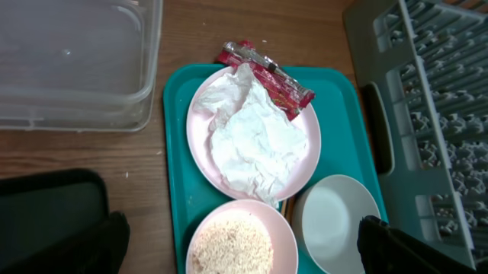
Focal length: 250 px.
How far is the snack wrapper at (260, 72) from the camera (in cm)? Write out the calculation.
Actual size ≈ 13.3 cm
Edge pixels: (224, 43), (303, 107)
Size in pixels = sqrt((303 - 224)^2 + (107 - 43)^2) = 102 px
Depth = focal length * actual size / size in pixels = 250 * 13.3 / 102 = 32.6 cm
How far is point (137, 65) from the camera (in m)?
0.31
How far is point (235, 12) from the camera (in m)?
0.39
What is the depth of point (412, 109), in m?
0.36
